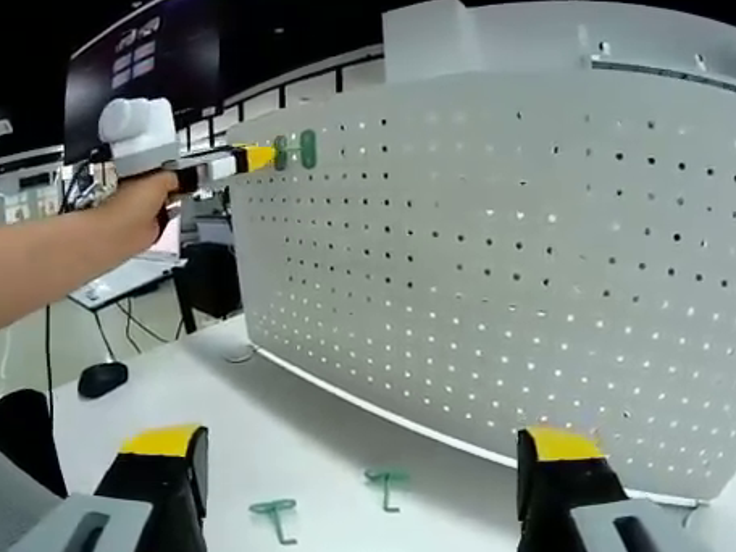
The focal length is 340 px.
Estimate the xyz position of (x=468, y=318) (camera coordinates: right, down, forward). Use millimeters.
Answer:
(91, 38, 296)

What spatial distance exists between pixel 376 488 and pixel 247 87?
17.788ft

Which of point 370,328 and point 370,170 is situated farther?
point 370,328

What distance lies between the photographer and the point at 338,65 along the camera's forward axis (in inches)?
144.62

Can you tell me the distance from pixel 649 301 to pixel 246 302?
53.5cm

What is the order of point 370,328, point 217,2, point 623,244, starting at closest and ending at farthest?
point 623,244
point 370,328
point 217,2

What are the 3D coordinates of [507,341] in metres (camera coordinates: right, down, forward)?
(0.122, 0.057, 0.276)

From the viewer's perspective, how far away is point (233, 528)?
0.230 m

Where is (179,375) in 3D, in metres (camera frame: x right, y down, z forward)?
(-0.300, 0.161, 0.472)

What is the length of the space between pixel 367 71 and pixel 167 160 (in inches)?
158.50

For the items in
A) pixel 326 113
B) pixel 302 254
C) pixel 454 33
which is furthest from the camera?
pixel 454 33

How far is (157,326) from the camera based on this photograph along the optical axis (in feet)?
7.797

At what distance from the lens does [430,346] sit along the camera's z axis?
330 millimetres

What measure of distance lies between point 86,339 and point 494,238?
10.110 feet

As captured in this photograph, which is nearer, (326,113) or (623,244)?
(623,244)

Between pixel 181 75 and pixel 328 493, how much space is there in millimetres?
732

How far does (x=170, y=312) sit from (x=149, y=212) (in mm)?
2886

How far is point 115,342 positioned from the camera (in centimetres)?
200.5

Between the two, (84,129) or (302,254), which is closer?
(302,254)

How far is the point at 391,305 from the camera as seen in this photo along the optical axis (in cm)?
34.7

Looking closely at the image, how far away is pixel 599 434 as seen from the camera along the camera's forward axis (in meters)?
0.234

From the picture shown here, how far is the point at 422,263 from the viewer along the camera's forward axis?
31.2cm

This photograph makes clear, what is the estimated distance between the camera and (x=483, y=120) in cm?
23.9
